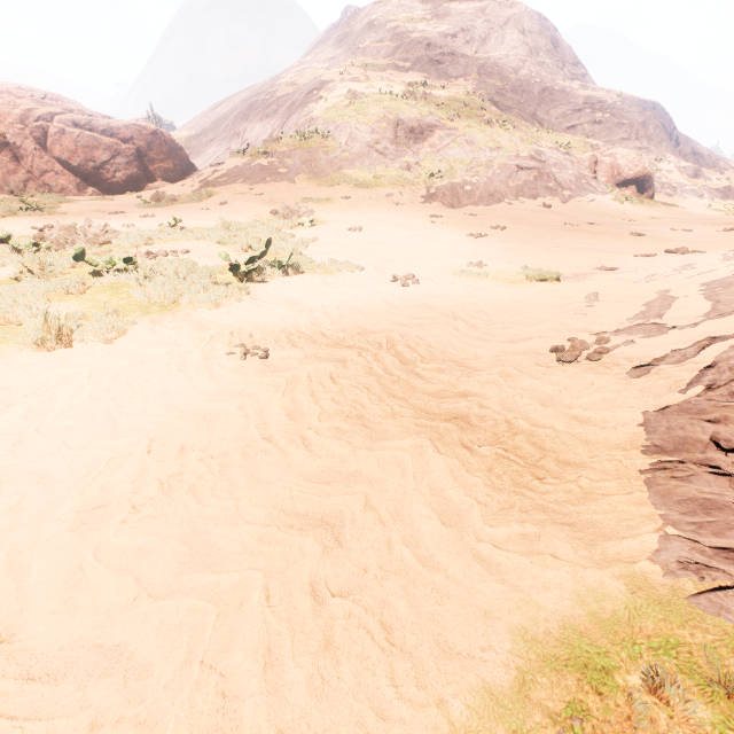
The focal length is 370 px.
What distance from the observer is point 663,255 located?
931 centimetres

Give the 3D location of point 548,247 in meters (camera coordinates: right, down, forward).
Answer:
(5.11, -3.37, 10.32)

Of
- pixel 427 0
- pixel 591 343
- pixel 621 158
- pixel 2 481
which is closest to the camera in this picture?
pixel 2 481

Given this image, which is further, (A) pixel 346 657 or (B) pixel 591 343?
(B) pixel 591 343

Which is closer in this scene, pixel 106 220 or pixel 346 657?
pixel 346 657

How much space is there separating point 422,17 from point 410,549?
226 ft

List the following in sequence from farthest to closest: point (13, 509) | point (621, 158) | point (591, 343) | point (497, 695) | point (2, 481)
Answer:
1. point (621, 158)
2. point (591, 343)
3. point (2, 481)
4. point (13, 509)
5. point (497, 695)

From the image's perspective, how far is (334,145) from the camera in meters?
20.3

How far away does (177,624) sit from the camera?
1.57 metres

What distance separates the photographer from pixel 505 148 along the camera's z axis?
22.2 m

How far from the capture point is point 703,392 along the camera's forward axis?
2.47 meters

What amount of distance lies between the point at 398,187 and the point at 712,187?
3419cm

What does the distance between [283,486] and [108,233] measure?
29.0 ft

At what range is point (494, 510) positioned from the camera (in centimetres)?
212

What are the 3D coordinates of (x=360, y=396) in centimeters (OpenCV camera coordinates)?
(-5, 25, 319)

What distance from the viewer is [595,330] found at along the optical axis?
3.87 meters

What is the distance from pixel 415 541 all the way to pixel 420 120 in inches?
1032

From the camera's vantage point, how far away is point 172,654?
147 cm

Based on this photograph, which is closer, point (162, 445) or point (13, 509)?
point (13, 509)

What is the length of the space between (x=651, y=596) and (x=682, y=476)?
0.82 metres

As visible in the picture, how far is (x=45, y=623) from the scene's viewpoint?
154 centimetres

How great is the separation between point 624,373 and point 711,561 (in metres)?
1.69

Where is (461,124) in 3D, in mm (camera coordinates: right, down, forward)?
(6192, -15873, 24016)
